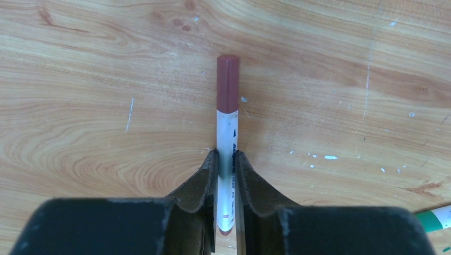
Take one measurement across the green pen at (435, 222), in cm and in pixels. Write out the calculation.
Real span ≈ 1.3 cm
Edges: (433, 210), (437, 229)
Span in the image = √((437 − 433)² + (229 − 210)²) = 19 px
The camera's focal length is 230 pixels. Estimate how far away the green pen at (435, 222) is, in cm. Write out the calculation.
Distance = focal length × real span / span in the image = 230 × 1.3 / 19 = 15.7 cm
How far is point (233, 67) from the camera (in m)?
0.12
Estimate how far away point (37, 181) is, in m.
0.16
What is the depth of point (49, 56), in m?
0.13
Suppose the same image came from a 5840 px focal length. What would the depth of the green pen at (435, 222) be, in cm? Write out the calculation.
Distance = focal length × real span / span in the image = 5840 × 1.3 / 19 = 399.6 cm
